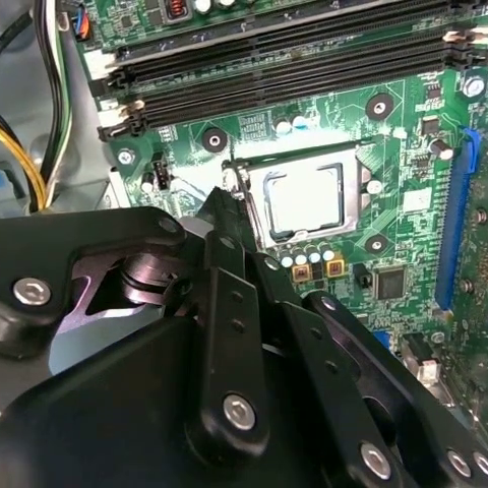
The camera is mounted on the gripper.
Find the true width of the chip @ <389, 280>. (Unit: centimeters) 1.7cm, roughly.
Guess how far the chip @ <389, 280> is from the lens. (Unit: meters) Its depth is about 0.230m.
